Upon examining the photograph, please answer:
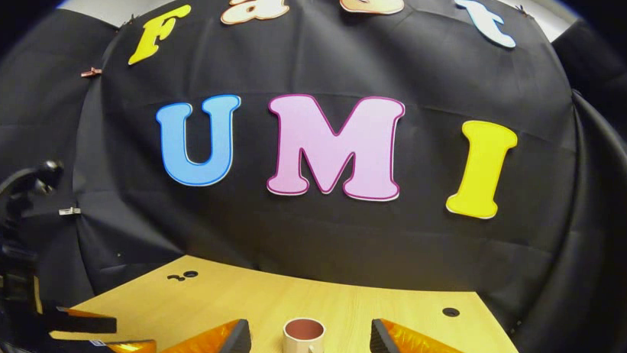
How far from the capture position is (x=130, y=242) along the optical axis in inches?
30.56

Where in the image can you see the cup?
[304,344]

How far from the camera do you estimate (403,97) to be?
589 millimetres

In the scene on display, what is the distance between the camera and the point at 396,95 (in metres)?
0.592

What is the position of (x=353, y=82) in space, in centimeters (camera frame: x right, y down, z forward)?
(10.5, -28.7, 60.4)

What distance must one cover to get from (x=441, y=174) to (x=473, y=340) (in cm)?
48.0

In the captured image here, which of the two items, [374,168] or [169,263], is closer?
[374,168]

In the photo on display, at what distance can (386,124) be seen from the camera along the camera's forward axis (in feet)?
1.973

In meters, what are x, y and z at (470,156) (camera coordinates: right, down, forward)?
(0.416, -0.079, 0.560)

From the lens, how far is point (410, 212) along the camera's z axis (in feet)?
2.005

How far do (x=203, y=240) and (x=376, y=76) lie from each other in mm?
824

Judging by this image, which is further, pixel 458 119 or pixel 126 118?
pixel 126 118

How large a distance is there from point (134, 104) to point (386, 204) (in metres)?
0.967

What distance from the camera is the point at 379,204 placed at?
625mm

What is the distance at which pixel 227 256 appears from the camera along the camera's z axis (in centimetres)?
80.0

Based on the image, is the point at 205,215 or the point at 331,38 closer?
the point at 331,38

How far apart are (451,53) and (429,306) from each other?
0.819m

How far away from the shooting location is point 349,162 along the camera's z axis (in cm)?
62.8
